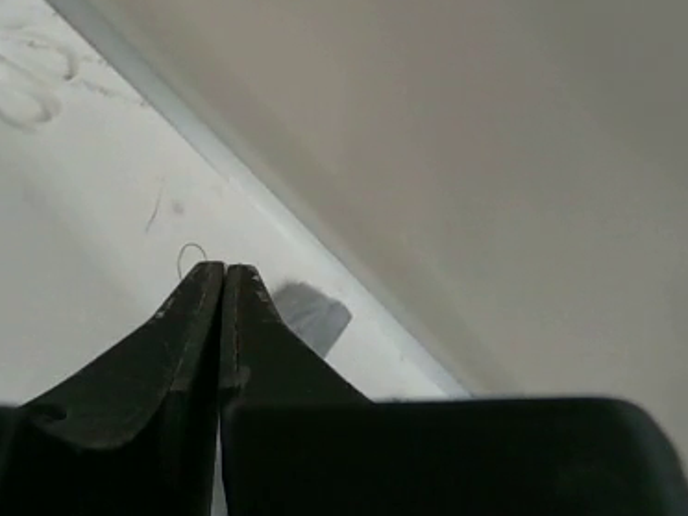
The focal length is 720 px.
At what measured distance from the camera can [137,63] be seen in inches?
18.06

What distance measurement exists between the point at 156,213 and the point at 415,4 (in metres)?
0.19

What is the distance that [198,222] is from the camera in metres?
0.46

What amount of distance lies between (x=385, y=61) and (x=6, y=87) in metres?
0.22

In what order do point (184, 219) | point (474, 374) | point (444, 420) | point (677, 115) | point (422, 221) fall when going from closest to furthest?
point (444, 420) → point (677, 115) → point (184, 219) → point (422, 221) → point (474, 374)

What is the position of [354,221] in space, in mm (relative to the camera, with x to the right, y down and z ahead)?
(6, -27, 529)

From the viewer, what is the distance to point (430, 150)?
45.8 centimetres

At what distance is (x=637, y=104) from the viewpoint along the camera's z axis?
1.281ft

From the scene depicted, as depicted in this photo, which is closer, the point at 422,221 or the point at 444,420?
the point at 444,420

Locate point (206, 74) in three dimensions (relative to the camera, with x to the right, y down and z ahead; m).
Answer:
(-0.093, -0.123, 0.471)

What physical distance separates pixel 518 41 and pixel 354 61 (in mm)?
95

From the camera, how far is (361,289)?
0.55m

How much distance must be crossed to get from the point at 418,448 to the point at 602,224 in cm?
45.0

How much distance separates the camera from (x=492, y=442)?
34 millimetres

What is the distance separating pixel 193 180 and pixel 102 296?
0.351ft

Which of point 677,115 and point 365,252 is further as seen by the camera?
point 365,252

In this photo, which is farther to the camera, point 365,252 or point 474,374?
point 474,374

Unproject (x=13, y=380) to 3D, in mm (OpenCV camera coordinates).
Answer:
(-164, 61, 345)

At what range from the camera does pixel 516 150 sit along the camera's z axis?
0.44 metres

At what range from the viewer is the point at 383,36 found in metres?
0.41

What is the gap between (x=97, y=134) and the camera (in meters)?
0.42

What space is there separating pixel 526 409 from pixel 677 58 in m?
0.38

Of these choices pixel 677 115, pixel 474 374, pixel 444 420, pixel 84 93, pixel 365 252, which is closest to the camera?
pixel 444 420
